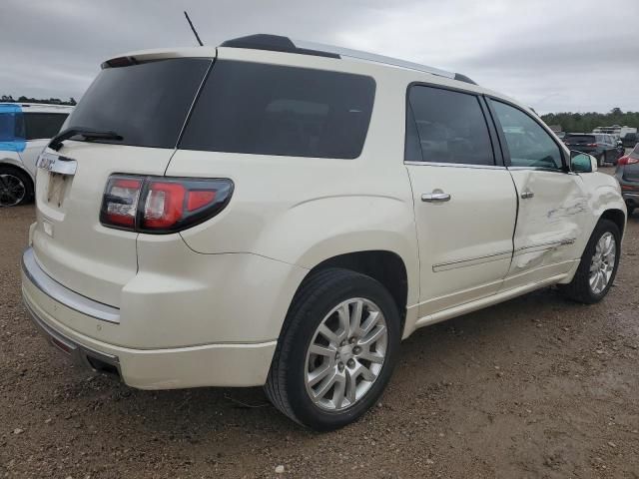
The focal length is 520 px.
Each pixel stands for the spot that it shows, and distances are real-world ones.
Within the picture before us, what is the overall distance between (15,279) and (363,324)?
3814 millimetres

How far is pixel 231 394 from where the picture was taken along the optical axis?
2885 mm

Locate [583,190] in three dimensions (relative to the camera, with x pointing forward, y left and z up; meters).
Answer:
(4.05, -2.06, 0.39)

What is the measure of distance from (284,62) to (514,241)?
6.38 ft

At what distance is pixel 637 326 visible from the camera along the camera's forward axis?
13.5 ft

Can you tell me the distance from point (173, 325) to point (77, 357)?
53 cm

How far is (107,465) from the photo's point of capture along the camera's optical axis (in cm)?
229

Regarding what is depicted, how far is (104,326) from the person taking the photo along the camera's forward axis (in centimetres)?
203

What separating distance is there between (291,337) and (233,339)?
0.89ft

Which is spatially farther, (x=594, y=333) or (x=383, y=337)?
(x=594, y=333)

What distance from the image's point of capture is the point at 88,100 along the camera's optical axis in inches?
104

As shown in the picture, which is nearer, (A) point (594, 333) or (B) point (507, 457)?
(B) point (507, 457)

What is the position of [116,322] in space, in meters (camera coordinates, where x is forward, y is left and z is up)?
(1.99, 0.78, -0.32)

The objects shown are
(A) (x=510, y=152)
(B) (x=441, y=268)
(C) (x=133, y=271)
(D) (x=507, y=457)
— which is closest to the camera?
(C) (x=133, y=271)

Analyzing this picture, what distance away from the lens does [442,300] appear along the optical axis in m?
3.01

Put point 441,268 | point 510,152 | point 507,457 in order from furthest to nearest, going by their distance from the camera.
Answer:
point 510,152, point 441,268, point 507,457

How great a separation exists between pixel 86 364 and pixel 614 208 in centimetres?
424

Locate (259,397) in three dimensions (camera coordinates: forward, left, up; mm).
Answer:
(2871, 335, -878)

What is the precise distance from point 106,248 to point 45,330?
63cm

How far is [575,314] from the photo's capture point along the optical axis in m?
4.38

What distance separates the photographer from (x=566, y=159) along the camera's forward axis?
158 inches

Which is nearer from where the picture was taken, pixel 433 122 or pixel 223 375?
pixel 223 375

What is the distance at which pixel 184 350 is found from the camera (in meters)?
2.04
